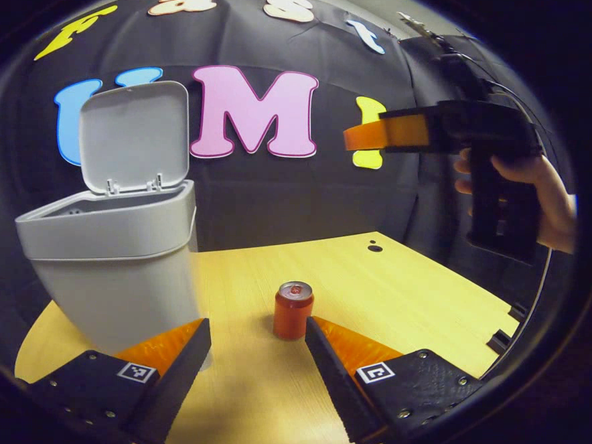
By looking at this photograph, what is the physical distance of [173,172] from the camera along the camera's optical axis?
0.29 meters

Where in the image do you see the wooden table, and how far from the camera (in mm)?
(405, 294), 490 mm

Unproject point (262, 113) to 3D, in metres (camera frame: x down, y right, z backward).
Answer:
(-0.338, -0.077, -0.512)

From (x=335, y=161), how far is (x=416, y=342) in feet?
2.01

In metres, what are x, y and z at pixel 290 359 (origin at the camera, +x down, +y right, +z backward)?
(0.260, 0.002, -0.291)

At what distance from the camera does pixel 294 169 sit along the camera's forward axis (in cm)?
62.2

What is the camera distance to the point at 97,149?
211 mm

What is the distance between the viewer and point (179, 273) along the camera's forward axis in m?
0.18

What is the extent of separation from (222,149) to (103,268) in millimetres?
470

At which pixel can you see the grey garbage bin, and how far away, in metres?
(113, 247), 0.126 metres

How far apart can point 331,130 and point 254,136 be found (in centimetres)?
24.7

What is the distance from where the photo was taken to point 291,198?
26.09 inches

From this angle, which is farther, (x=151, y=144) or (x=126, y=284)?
(x=151, y=144)

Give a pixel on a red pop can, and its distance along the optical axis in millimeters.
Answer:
[292,309], 308 millimeters

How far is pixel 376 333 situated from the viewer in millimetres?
358

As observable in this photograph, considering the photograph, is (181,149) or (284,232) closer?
(181,149)

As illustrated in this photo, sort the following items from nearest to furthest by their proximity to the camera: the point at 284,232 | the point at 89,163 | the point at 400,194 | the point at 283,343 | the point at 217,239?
the point at 89,163 < the point at 283,343 < the point at 217,239 < the point at 284,232 < the point at 400,194

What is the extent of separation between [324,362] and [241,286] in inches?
16.92

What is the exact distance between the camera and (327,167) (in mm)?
661

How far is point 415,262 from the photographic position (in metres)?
0.66
